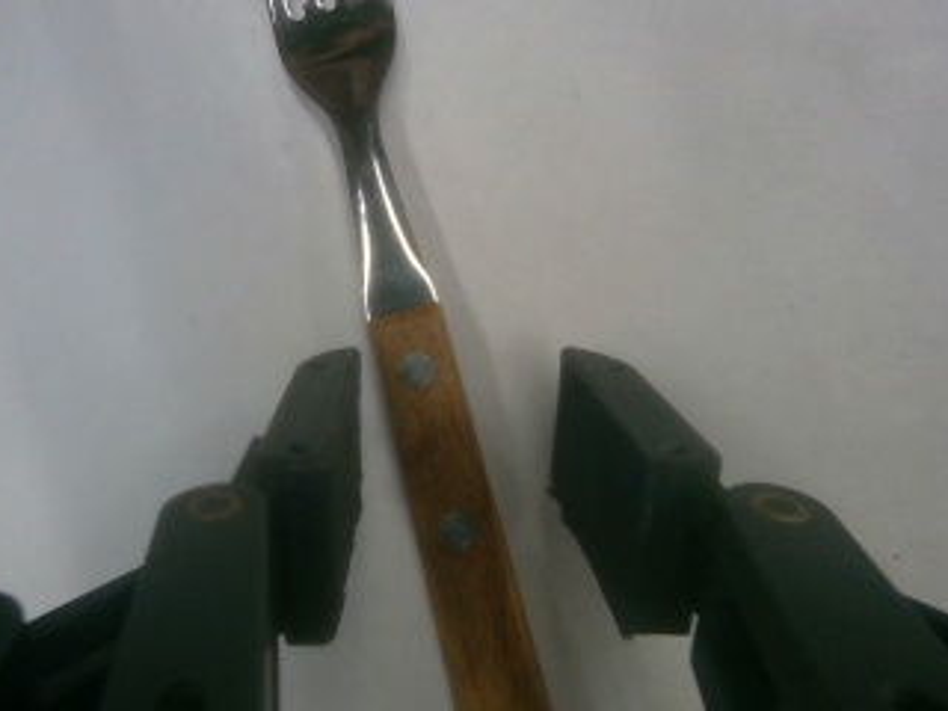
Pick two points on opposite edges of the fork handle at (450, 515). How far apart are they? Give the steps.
Real size ~ 1.4 cm
Edge pixels: (412, 526), (492, 504)
Size in pixels = sqrt((492 - 412)**2 + (526 - 504)**2) = 83 px
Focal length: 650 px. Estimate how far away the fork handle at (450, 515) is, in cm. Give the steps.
Distance from the camera = focal length * real size / size in pixels = 650 * 1.4 / 83 = 11.0 cm
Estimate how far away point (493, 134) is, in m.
0.123
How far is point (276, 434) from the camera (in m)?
0.076
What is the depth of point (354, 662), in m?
0.116
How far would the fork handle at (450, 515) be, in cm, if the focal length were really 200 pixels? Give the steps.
Distance from the camera = focal length * real size / size in pixels = 200 * 1.4 / 83 = 3.4 cm
